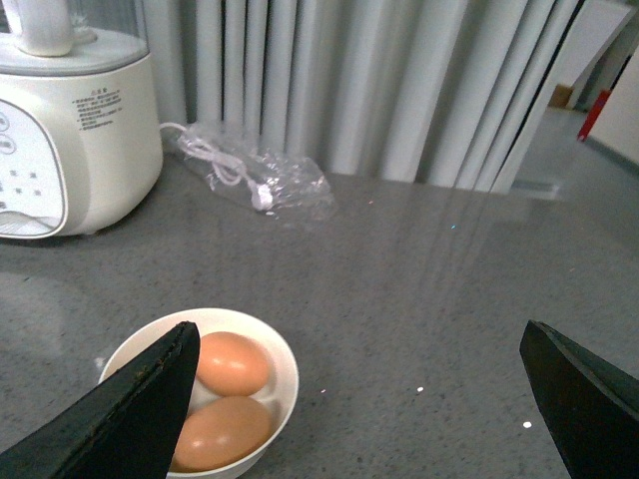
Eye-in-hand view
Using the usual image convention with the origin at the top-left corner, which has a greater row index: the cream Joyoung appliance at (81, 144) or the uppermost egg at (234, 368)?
The uppermost egg

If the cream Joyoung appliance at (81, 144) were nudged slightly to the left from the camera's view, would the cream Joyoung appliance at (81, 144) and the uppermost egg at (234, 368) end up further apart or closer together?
Further apart

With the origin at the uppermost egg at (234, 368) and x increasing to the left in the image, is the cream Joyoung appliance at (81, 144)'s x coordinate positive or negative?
Positive

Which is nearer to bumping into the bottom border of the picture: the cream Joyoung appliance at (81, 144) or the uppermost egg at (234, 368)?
The uppermost egg

